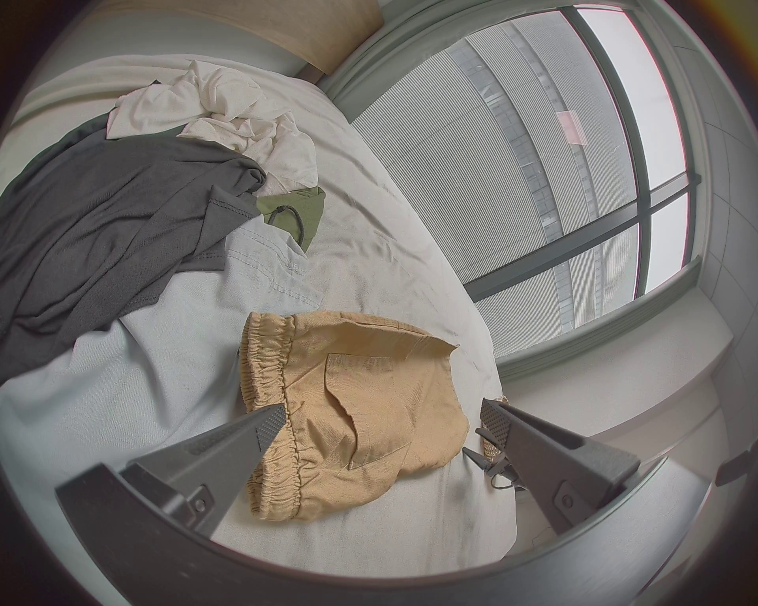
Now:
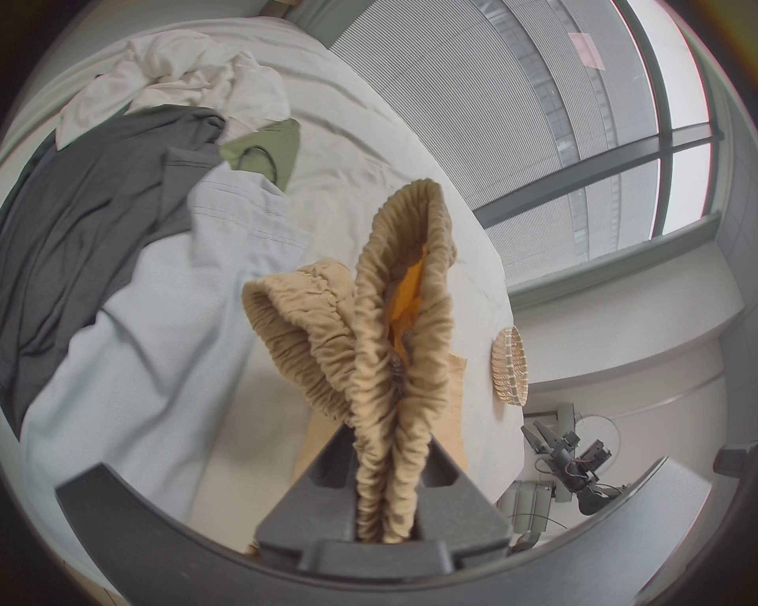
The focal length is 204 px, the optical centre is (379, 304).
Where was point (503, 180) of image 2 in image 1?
[492, 257]
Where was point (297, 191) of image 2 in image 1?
[316, 254]
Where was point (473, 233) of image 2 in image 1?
[464, 305]
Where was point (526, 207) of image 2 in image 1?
[513, 282]
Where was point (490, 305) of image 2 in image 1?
[479, 376]
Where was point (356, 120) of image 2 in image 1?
[369, 195]
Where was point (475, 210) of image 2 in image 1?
[465, 283]
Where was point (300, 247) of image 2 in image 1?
[315, 307]
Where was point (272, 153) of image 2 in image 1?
[301, 216]
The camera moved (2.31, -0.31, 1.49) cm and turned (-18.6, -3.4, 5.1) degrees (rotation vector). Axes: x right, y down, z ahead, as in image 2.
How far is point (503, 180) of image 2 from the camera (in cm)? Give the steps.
Same point in image 1: (492, 257)
Lens distortion: too large to triangulate
Depth ~ 105.8 cm
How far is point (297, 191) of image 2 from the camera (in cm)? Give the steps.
Same point in image 1: (316, 254)
Lens distortion: too large to triangulate
Depth ~ 23.7 cm
